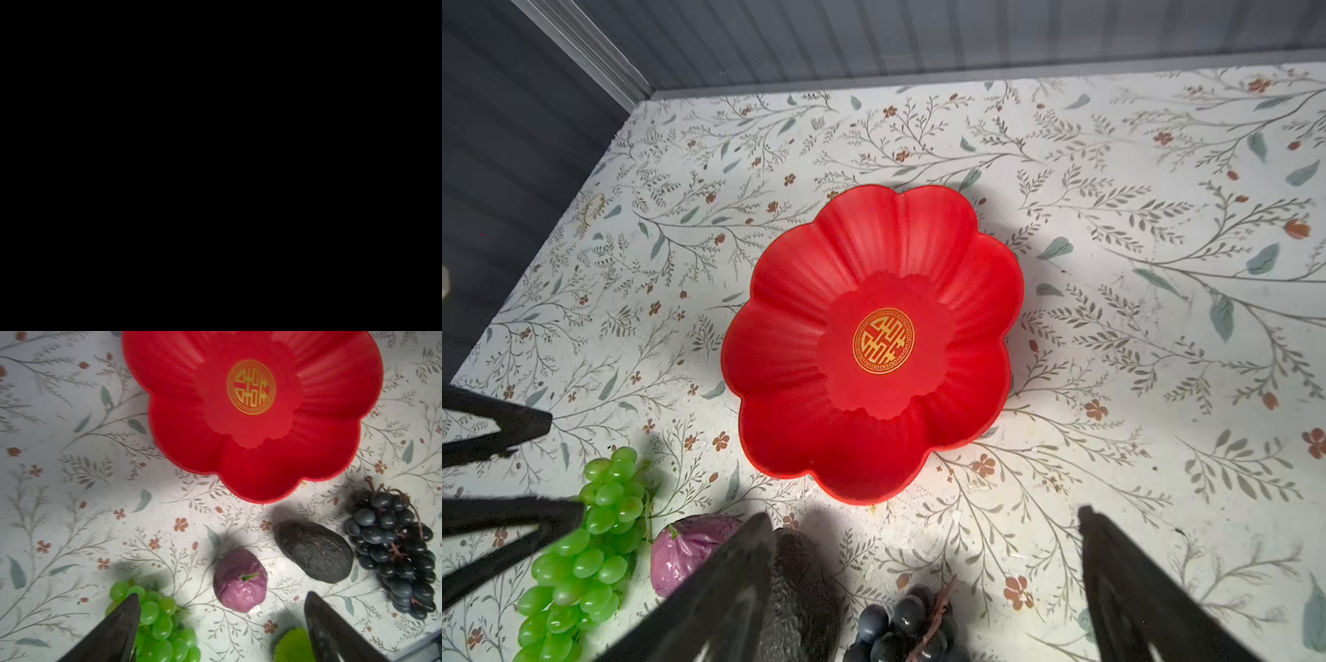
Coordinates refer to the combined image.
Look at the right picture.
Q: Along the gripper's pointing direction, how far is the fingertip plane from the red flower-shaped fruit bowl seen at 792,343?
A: Roughly 24.2 centimetres.
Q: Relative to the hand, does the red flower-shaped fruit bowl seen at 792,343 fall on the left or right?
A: Left for the red flower-shaped fruit bowl seen at 792,343.
